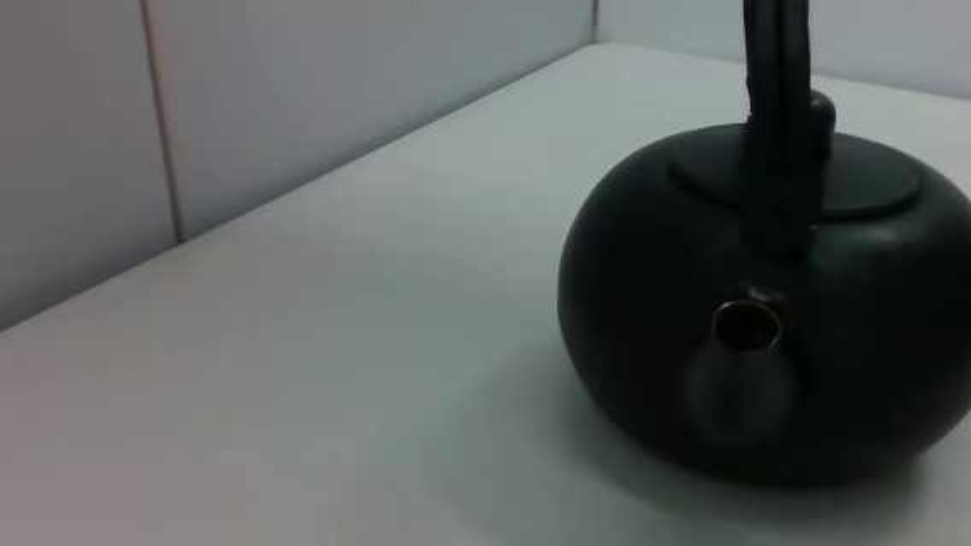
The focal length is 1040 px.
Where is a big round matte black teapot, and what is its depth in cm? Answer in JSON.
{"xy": [783, 296], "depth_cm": 26.9}
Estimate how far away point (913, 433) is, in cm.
28.9
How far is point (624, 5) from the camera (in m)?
0.74
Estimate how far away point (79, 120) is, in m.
0.39
